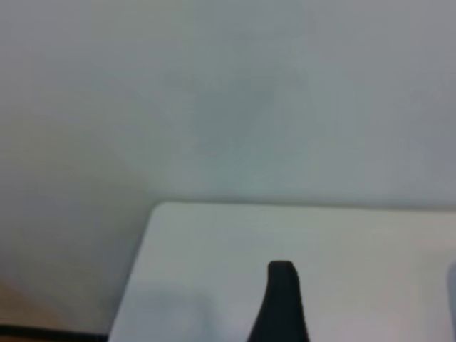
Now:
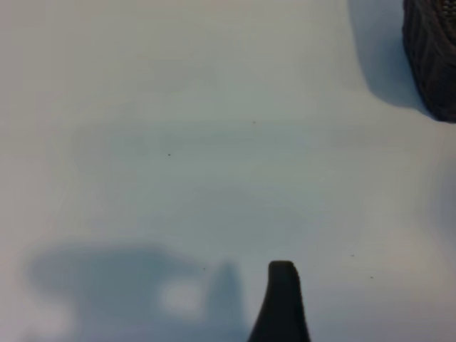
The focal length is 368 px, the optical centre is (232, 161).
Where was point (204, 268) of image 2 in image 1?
out of view
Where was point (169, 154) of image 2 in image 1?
out of view
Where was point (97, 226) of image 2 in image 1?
out of view
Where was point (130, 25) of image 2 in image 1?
[254, 286]
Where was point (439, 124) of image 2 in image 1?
out of view
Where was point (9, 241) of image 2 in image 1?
out of view
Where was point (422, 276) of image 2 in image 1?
out of view
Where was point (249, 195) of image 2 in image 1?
out of view
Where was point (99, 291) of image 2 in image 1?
out of view
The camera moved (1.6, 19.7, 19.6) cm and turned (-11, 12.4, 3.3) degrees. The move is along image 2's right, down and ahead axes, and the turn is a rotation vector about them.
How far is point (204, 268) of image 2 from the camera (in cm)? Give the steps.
In image 1: out of view, so can't triangulate
Estimated depth ≈ 23.2 cm
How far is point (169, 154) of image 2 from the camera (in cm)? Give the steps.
In image 1: out of view, so can't triangulate
Estimated depth ≈ 27.1 cm
